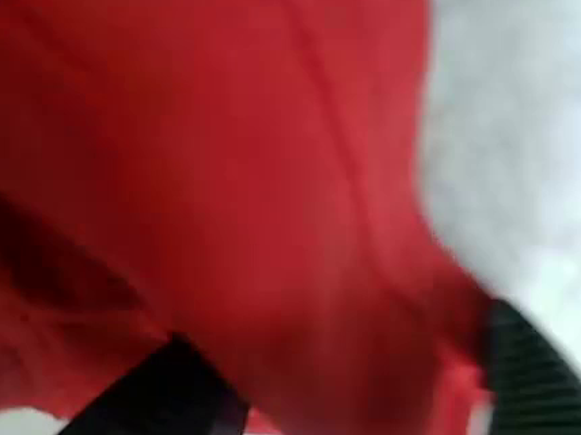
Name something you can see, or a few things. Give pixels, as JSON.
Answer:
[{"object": "red cloth", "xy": [209, 142]}]

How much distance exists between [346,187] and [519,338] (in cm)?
4.3

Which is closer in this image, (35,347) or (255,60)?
(255,60)

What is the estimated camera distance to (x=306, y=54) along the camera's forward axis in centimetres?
10.2

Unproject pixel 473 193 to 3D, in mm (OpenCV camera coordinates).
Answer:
(35, -5, 116)

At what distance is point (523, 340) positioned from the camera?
0.365ft

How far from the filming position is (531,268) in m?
0.121

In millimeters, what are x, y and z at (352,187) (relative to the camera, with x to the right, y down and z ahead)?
(11, -6, 112)

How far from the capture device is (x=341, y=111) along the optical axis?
0.107m

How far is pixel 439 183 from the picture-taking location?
0.115 meters

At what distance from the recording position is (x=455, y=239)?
118mm

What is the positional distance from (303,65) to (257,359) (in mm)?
53

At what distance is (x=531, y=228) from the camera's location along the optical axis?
118 millimetres

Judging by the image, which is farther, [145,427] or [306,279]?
[306,279]

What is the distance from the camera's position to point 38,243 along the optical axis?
0.119m
